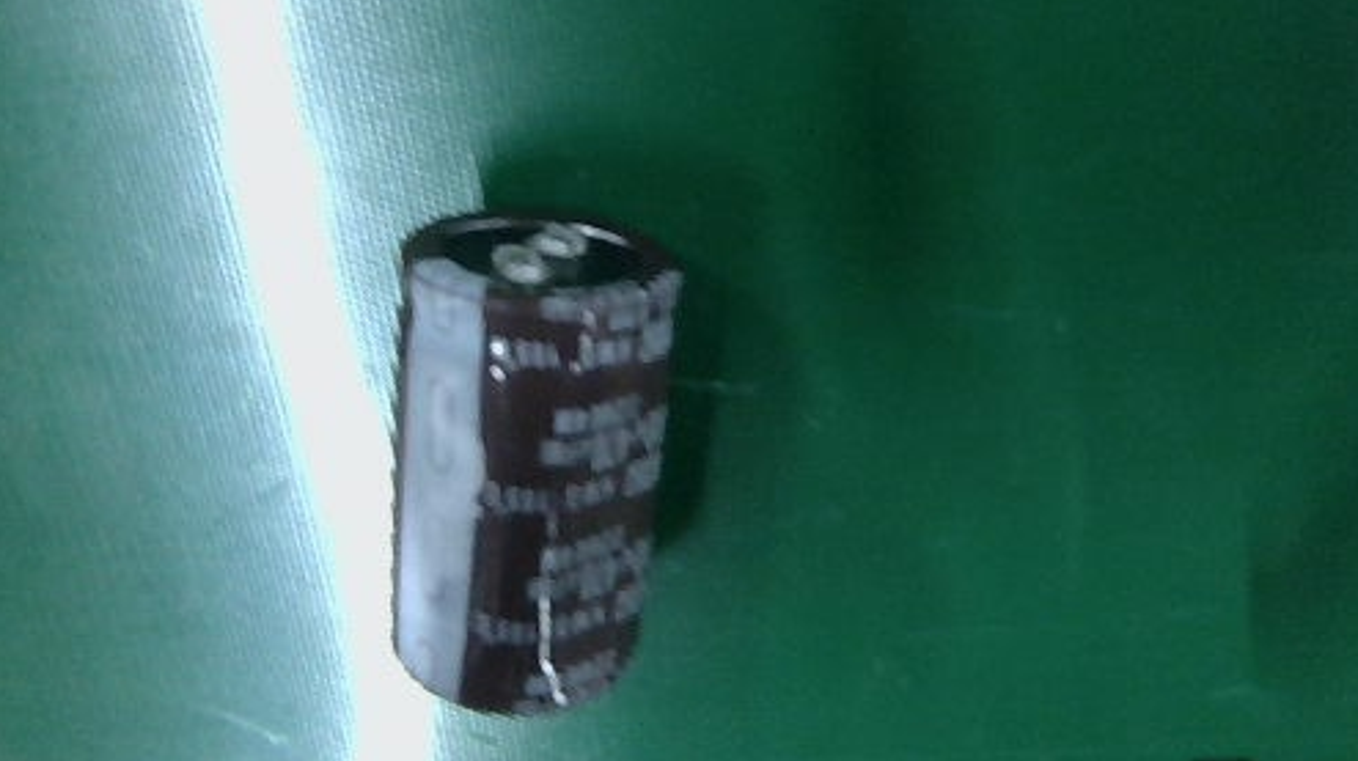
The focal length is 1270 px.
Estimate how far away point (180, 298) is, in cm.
15.8
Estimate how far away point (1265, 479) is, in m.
0.16
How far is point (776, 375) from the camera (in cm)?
15.6
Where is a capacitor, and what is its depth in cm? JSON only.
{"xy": [537, 320], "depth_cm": 12.6}
